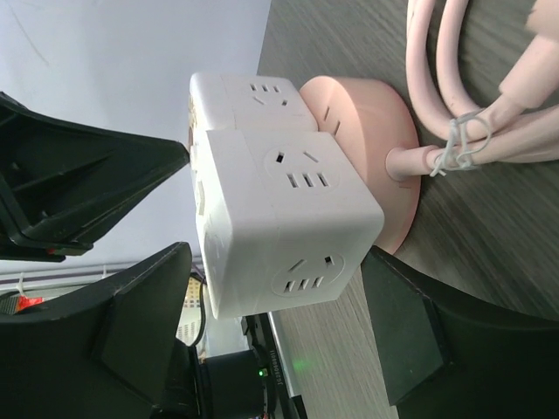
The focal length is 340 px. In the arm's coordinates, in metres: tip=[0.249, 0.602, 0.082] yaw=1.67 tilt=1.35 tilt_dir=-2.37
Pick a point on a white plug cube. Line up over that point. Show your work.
White plug cube: at (290, 220)
Spot straight below the gripper: (274, 250)
Error right in the image ≈ 0.039 m
Error up in the image ≈ 0.014 m
Image right, in the arm's axes = (cos(yaw), sin(yaw)) = (cos(1.67), sin(1.67)) = (-0.099, 0.995)
Image up, in the arm's axes = (-sin(yaw), cos(yaw)) = (-0.995, -0.099)
Move = error right * image right + error up * image up = 0.039 * (-0.099, 0.995) + 0.014 * (-0.995, -0.099) = (-0.018, 0.037) m
Goal = tip + move = (0.249, 0.602) + (-0.018, 0.037) = (0.231, 0.639) m
Length of the move = sqrt((-0.018)^2 + 0.037^2) = 0.041 m
Lined up before the move (within 0.02 m)? 0.041 >= 0.02, so no
